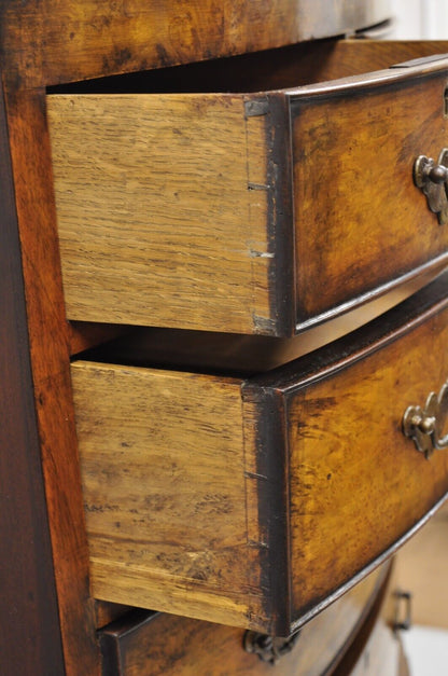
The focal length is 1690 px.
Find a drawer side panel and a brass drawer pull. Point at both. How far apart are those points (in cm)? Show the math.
Drawer side panel: pixel (162, 210), depth ≈ 106.5 cm
Brass drawer pull: pixel (399, 610), depth ≈ 172.9 cm
Difference in the image plane ≈ 42.0 cm
Depth difference = 172.9 − 106.5 = 66.4 cm
Straight-line distance = √(difference in the image plane² + depth difference²) = √(42.0² + 66.4²) = 78.6 cm
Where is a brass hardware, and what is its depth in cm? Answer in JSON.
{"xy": [268, 646], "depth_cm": 129.1}
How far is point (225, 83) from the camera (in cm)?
142.3
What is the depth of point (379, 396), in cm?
117.3
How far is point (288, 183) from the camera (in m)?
1.022
